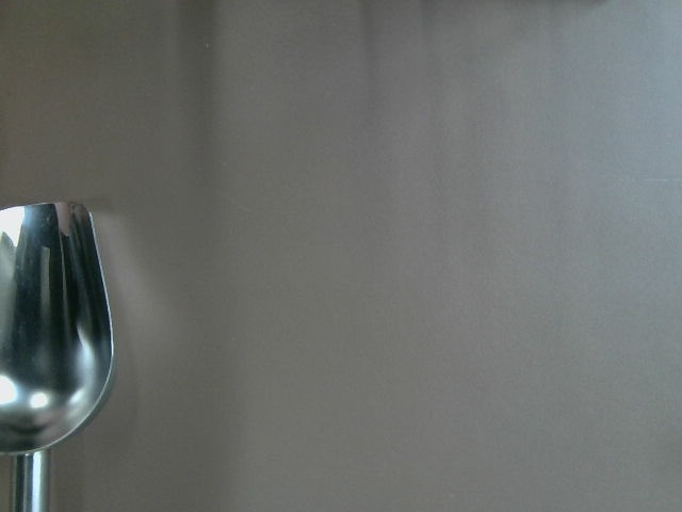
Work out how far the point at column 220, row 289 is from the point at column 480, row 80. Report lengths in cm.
22 cm
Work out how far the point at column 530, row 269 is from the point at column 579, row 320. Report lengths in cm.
5 cm
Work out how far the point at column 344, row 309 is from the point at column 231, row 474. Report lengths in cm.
12 cm
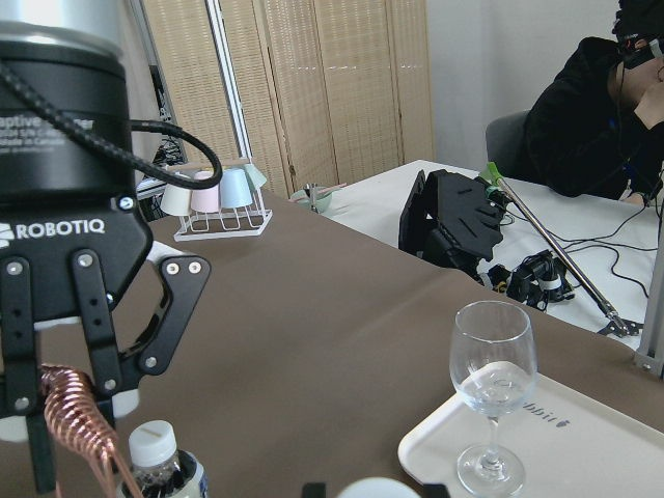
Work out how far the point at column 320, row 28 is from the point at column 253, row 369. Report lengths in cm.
180 cm
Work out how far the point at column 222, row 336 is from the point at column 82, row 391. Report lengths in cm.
60 cm
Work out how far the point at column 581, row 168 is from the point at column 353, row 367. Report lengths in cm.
101 cm
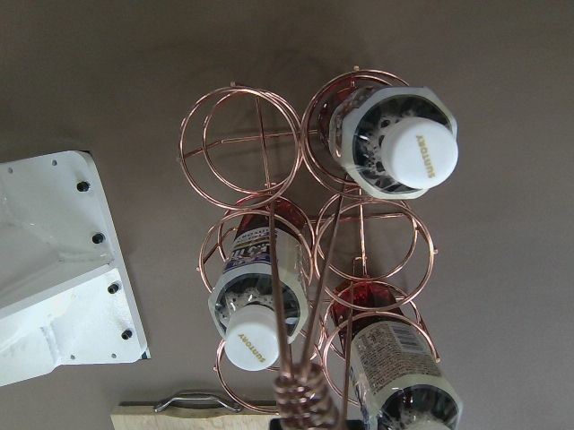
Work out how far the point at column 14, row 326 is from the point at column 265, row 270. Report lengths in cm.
32 cm
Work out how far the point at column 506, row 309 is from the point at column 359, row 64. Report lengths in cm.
28 cm
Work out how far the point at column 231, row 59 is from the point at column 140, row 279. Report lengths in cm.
27 cm
